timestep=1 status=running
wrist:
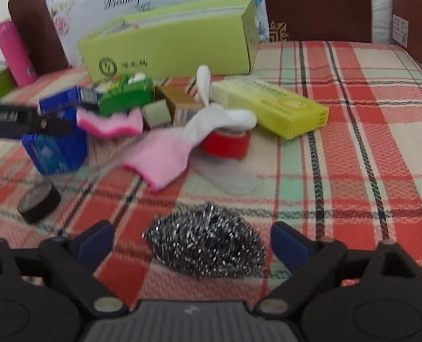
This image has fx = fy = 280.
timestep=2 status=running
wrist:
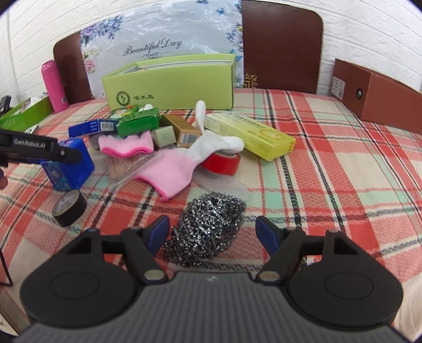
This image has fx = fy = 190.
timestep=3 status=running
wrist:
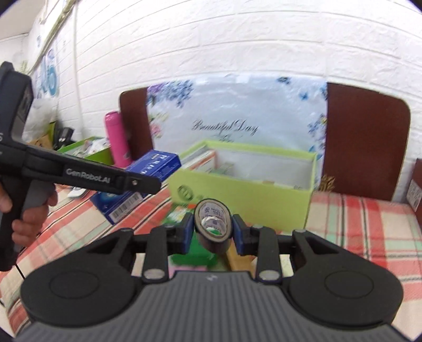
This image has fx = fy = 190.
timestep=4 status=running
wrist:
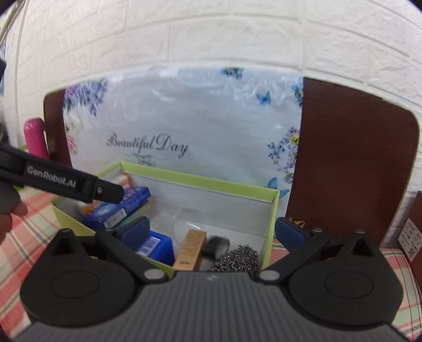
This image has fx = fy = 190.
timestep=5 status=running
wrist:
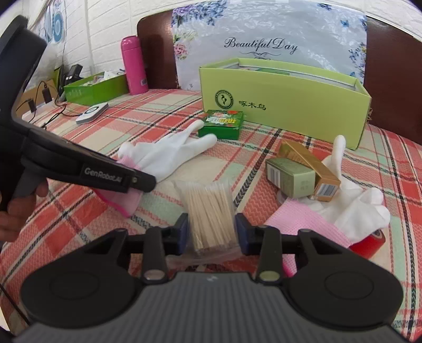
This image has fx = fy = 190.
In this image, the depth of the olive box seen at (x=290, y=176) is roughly 151 mm.
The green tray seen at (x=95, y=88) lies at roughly 470 mm from the camera.
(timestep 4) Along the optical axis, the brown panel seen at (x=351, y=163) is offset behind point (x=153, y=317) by 182 mm.
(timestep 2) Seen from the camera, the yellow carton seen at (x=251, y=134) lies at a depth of 232 mm.
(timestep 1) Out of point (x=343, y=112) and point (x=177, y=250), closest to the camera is point (x=177, y=250).
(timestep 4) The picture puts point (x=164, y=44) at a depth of 261 mm.
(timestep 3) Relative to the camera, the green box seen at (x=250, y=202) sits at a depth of 310 mm.
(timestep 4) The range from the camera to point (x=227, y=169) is 278 mm.
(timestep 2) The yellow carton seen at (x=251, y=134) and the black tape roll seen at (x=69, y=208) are 227 mm apart.
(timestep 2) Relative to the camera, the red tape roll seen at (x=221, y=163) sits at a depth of 207 mm.
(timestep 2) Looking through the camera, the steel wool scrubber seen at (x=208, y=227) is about 128 mm away.
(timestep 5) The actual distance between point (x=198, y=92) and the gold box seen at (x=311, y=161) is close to 378 mm.
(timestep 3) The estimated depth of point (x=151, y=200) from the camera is 425 mm.
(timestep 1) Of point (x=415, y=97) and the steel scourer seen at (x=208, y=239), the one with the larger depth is point (x=415, y=97).
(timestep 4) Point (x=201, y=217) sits 305 mm from the camera.
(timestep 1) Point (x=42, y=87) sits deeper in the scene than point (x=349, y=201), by 336 mm.
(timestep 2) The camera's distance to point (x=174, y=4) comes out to 352 mm.
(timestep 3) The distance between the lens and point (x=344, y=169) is 362 mm.
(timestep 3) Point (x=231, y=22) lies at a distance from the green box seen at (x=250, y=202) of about 407 mm.
